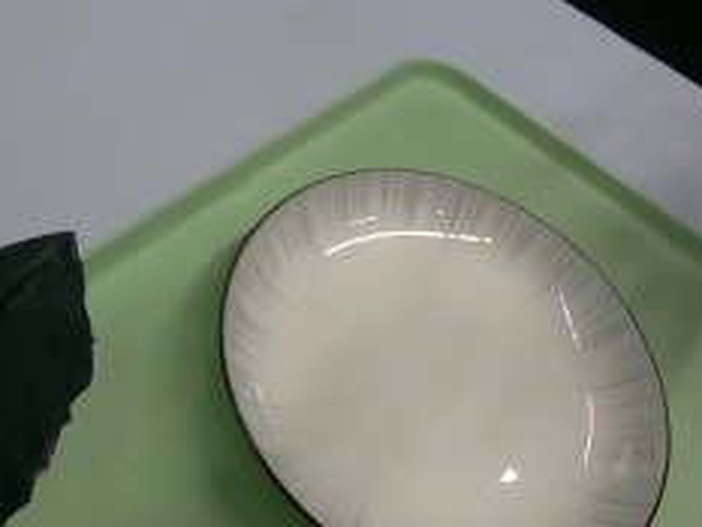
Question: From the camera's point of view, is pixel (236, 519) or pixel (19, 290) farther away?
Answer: Pixel (236, 519), I'd say.

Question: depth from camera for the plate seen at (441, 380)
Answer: Around 276 mm.

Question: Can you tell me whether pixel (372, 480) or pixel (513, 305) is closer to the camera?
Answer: Pixel (372, 480), by the look of it.

